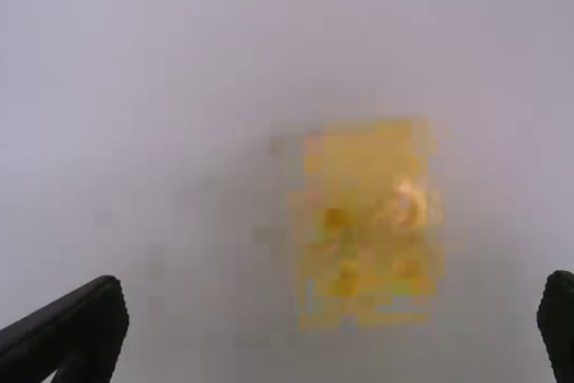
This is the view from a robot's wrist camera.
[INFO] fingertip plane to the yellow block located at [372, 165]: 0.042 metres.
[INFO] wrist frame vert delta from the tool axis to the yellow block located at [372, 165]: Up 0.010 metres.
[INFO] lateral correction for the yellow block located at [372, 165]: Right.
